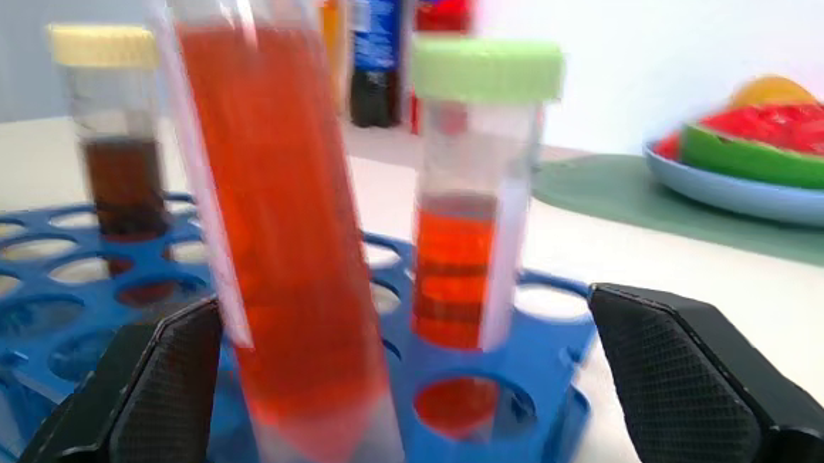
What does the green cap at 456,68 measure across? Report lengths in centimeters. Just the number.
1.3

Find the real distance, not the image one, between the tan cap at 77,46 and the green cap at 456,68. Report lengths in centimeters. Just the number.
13.2

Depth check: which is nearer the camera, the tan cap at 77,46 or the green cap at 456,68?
green cap

